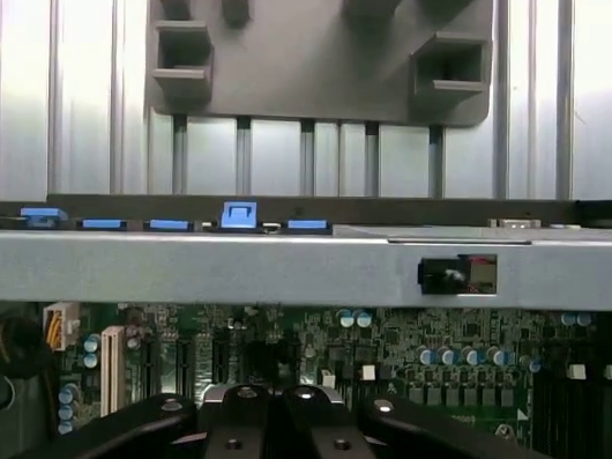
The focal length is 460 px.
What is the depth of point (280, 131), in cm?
28.3
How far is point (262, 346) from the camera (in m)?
0.26
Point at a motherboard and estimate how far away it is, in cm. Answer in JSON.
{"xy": [469, 364], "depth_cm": 25.9}
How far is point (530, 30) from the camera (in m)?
0.28
